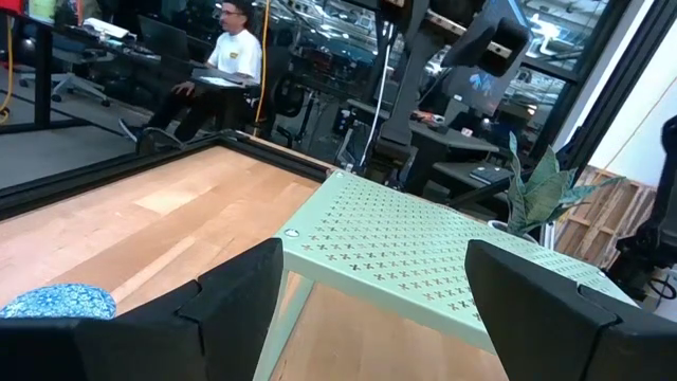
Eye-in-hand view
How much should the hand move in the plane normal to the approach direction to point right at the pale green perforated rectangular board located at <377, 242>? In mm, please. 16 mm to the right / 65 mm down.
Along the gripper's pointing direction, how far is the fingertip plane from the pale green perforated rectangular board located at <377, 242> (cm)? 13.0 cm.
